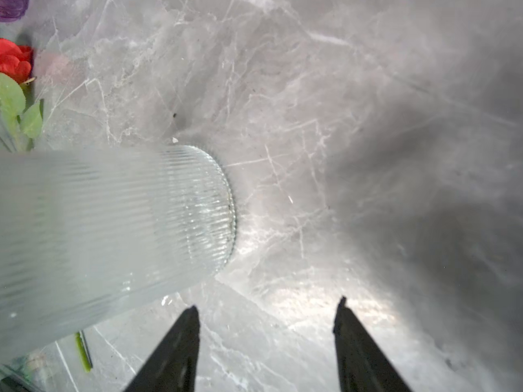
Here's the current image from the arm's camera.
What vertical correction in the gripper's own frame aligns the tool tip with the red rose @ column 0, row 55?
up 49 millimeters
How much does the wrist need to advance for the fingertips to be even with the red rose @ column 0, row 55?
294 millimeters
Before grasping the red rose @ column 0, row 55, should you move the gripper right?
no
